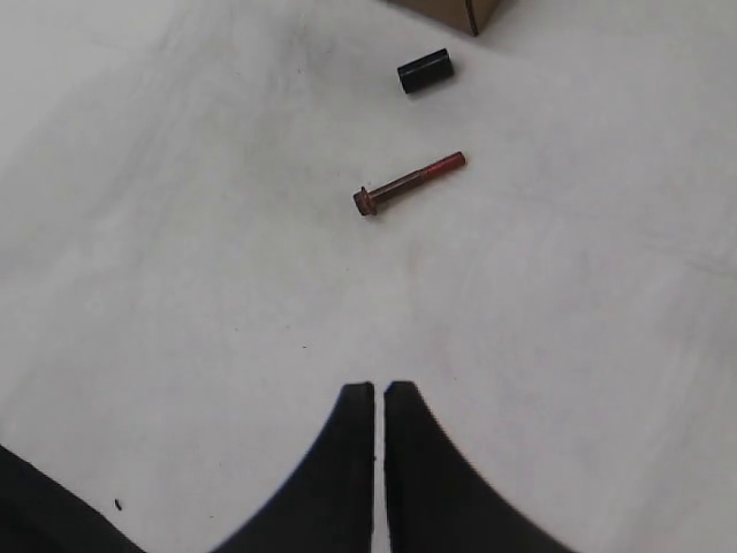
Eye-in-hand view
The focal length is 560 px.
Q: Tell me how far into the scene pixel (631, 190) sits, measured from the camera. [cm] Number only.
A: 32.8
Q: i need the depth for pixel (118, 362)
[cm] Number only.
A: 40.7
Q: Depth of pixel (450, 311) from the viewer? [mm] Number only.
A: 345
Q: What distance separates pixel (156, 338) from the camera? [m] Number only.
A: 0.402
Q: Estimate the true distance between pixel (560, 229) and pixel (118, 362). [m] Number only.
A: 0.315
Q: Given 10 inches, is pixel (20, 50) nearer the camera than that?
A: No
